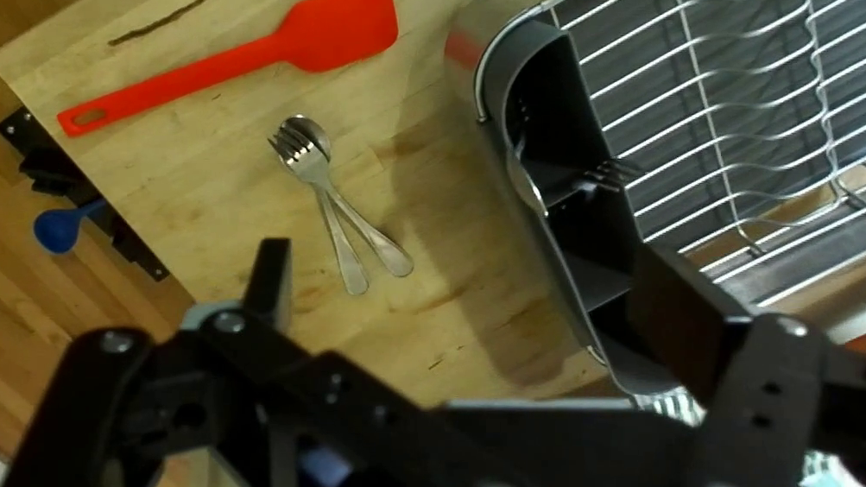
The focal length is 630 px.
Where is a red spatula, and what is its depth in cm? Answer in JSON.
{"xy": [344, 26], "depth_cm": 46.5}
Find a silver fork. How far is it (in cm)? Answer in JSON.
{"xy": [305, 162], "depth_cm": 50.8}
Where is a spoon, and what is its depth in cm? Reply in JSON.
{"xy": [339, 246], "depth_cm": 55.6}
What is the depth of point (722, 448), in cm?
7.7
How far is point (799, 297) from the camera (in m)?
0.63
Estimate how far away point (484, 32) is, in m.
0.39
